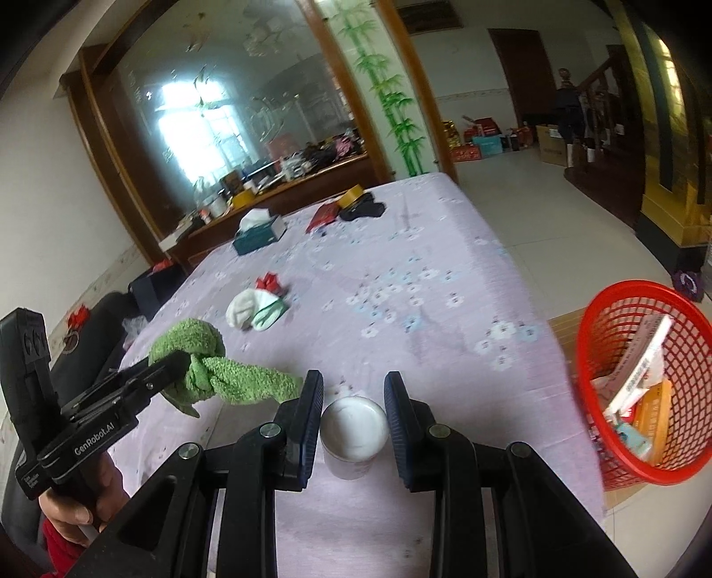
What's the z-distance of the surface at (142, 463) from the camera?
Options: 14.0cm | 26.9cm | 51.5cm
26.9cm
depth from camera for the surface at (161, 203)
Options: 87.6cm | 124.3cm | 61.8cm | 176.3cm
124.3cm
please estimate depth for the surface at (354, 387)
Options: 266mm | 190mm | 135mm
266mm
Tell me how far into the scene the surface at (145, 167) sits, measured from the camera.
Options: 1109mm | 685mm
1109mm
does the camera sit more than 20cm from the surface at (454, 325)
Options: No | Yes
Yes
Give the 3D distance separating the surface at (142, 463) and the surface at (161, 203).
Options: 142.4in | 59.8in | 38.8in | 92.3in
59.8in
